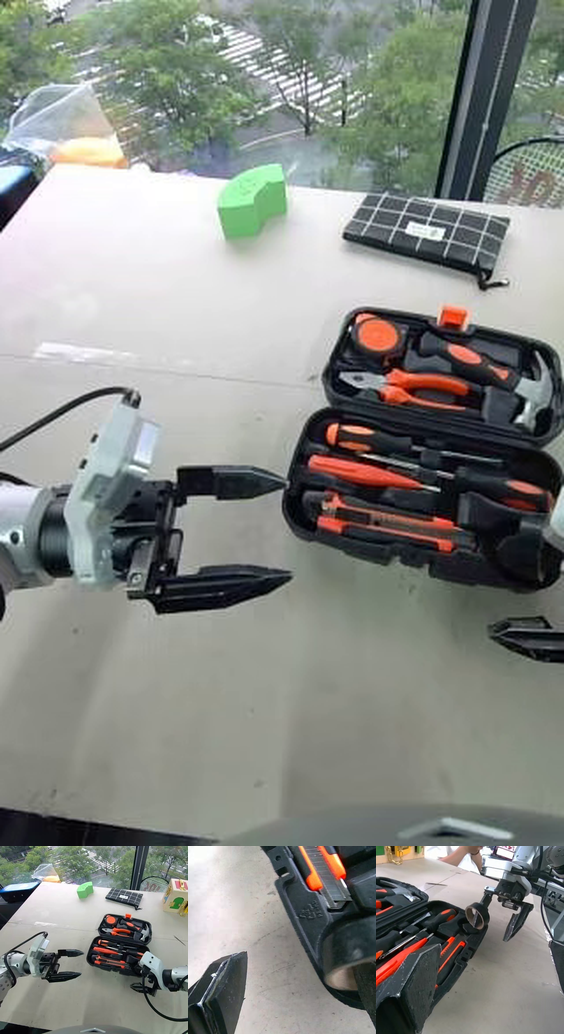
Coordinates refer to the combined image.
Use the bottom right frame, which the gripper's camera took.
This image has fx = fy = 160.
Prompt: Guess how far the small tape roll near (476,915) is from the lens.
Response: About 289 mm

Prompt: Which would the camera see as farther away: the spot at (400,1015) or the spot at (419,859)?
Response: The spot at (419,859)

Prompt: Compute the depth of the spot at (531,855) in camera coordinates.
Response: About 265 mm

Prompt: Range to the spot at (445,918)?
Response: About 307 mm

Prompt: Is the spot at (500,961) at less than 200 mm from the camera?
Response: No

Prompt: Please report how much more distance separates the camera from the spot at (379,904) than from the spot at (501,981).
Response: About 45 mm

